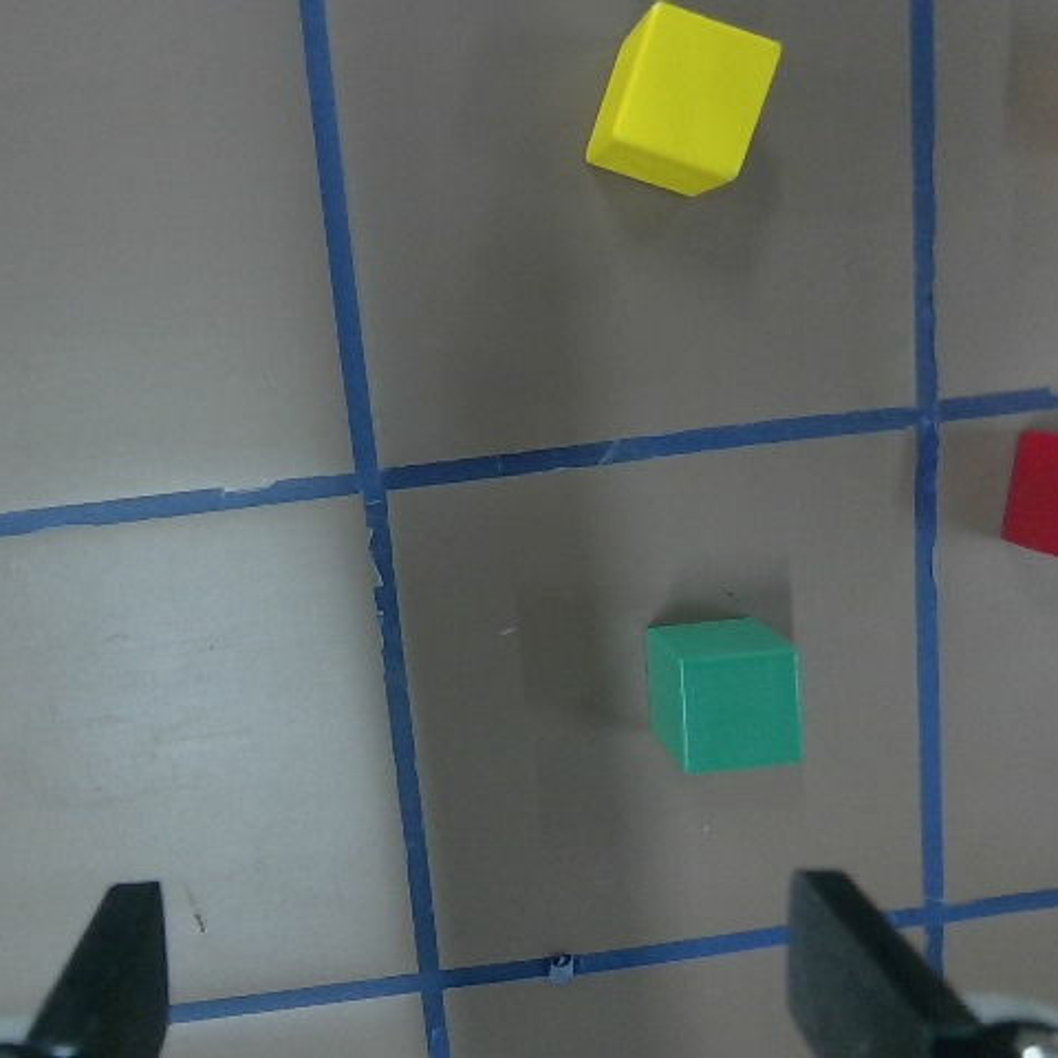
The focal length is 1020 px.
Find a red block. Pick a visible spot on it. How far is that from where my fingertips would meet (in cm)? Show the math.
Where the fingertips would meet: pixel (468, 898), depth: about 16.0 cm
Red block: pixel (1048, 508), depth: about 43.1 cm
Forward = object depth - fingertip depth = 43.1 - 16.0 = 27.1 cm
Right of the fingertips: about 26.6 cm
Down from the fingertips: about -6.7 cm
Straight-line distance = sqrt(forward^2 + right^2 + down^2) = sqrt(27.1^2 + 26.6^2 + (-6.7)^2) = 38.6 cm
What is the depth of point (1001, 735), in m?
0.473
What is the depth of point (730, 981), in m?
0.490
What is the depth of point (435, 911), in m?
0.478
